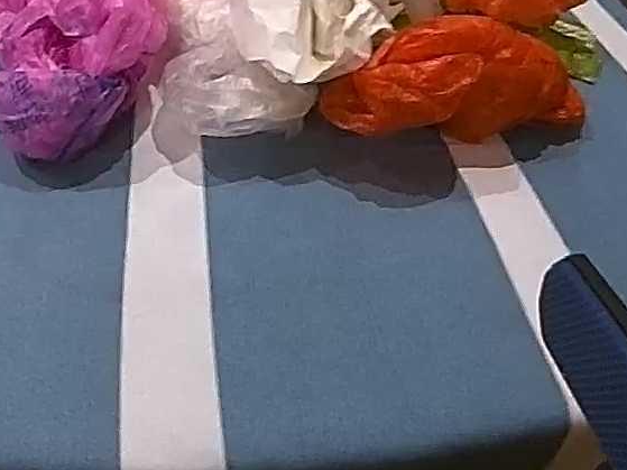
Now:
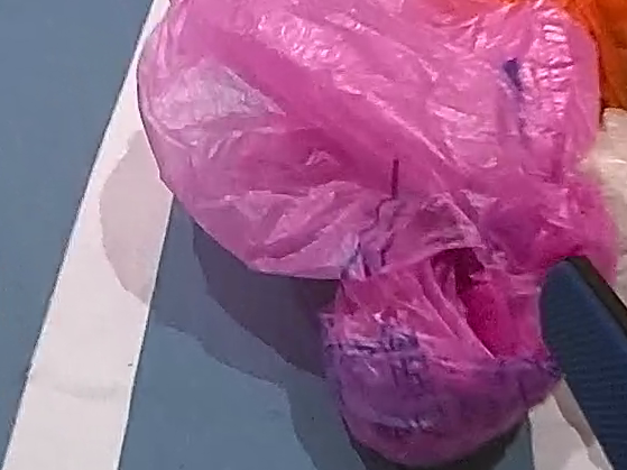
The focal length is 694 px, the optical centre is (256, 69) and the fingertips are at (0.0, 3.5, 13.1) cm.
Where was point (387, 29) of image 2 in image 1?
out of view
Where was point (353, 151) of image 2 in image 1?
out of view
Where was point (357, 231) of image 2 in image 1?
[3, 30]
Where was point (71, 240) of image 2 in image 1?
out of view
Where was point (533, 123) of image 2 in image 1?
out of view
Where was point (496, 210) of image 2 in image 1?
[68, 1]
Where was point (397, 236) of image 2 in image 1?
[19, 24]
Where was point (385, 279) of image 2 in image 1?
[14, 48]
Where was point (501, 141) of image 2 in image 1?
out of view
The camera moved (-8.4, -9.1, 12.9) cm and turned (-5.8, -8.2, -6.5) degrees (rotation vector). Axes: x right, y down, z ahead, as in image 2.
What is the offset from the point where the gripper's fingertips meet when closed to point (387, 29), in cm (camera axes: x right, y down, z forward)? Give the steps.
Same point in image 1: out of view, so can't triangulate
Estimated depth ≈ 18.1 cm
Right of the camera = (x - centre x) * depth / focal length = (387 - 256) * 18.1 / 694 = 3.4 cm
Down from the camera = (y - centre y) * depth / focal length = (29 - 69) * 18.1 / 694 = -1.0 cm
Offset = (right, down, depth) - fingertips = (3.4, -1.0, 18.1) - (0.0, 3.5, 13.1) = (3.4, -4.5, 5.0) cm
Is that point where the fingertips would close? no
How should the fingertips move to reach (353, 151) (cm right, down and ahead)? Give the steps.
Same point in image 1: out of view, so can't triangulate
Estimated depth ≈ 16.4 cm
Right of the camera = (x - centre x) * depth / focal length = (353 - 256) * 16.4 / 694 = 2.3 cm
Down from the camera = (y - centre y) * depth / focal length = (151 - 69) * 16.4 / 694 = 1.9 cm
Offset = (right, down, depth) - fingertips = (2.3, 1.9, 16.4) - (0.0, 3.5, 13.1) = (2.3, -1.6, 3.3) cm
Is that point where the fingertips would close? no
